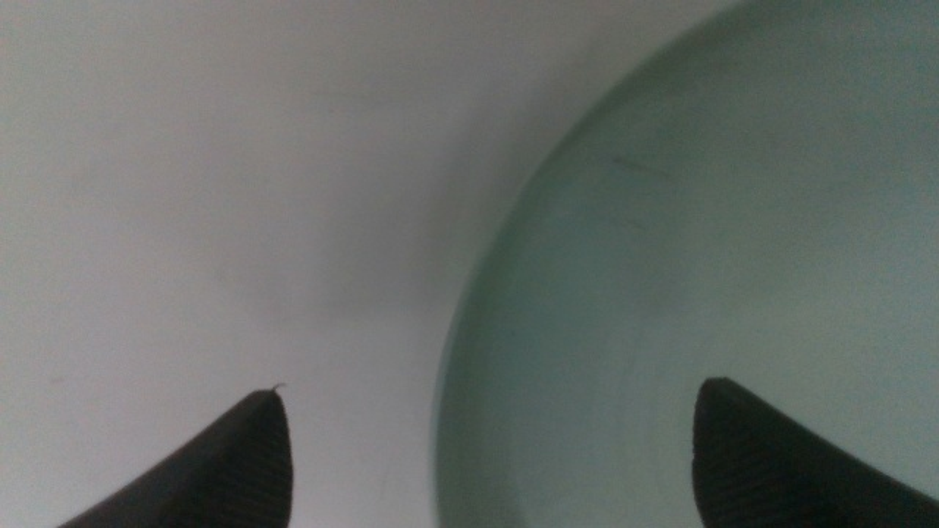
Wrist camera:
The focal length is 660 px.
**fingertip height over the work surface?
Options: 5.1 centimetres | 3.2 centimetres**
3.2 centimetres

